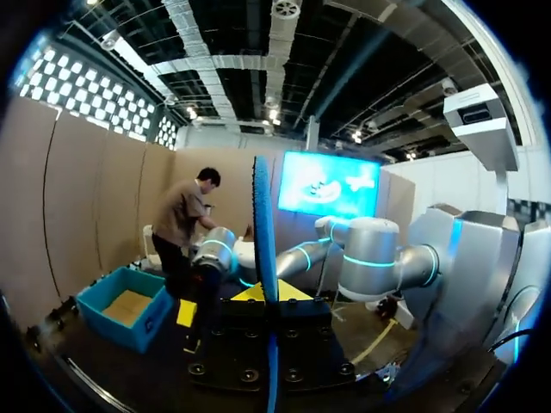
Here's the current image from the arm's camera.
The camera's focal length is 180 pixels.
From the camera, how far is point x=312, y=95 in metres? Number only.
4.75
how far away is point x=362, y=313 from the camera in this shot
I need it in metres. Number only.
1.89
How far into the scene is point x=208, y=122, counting from the camera in metres? Number only.
6.53
Estimate depth: point x=132, y=180. I need it in metres. Number only.
1.90
Could you tell me how far apart point x=336, y=157 and point x=294, y=141 really are in metres? Number only.
5.94
Can you tell me whether point x=331, y=100 or point x=336, y=157 is closer to the camera?
point x=336, y=157
distance from camera to point x=294, y=141 in metres? Number only.
7.20
Point x=208, y=122 from point x=132, y=180, distance in metres? Number only.
5.69
